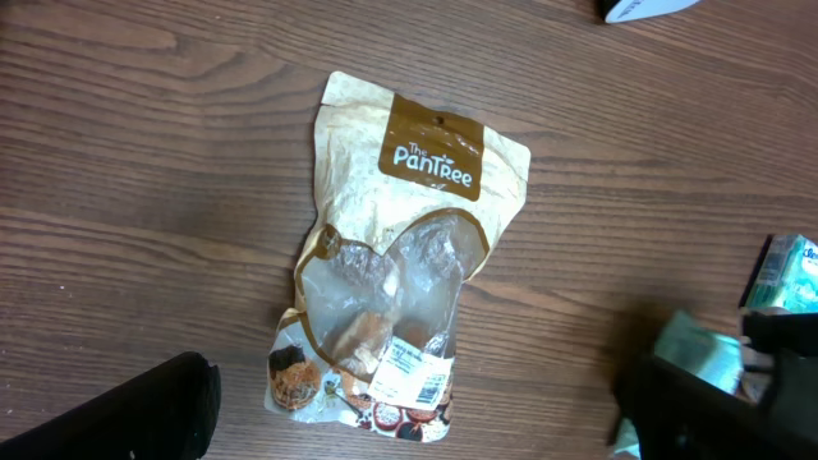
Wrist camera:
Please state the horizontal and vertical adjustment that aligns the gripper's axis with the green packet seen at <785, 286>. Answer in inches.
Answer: In the gripper frame, pointing the fingers straight at the green packet seen at <785, 286> calls for a shift of 12.3in to the right and 4.7in down.
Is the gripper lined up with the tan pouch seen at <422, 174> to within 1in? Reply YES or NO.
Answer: YES
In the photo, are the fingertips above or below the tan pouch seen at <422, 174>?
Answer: In the photo, the fingertips are below the tan pouch seen at <422, 174>.
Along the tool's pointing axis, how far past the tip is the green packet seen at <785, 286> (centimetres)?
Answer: Still 21.8cm.
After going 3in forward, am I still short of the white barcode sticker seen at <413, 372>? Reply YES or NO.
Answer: YES
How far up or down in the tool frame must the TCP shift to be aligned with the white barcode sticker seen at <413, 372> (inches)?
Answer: The up/down offset of the white barcode sticker seen at <413, 372> from the tool axis, in the end effector's frame, is 5.0in down.
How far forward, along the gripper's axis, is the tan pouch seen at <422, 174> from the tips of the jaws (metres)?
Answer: About 0.180m.
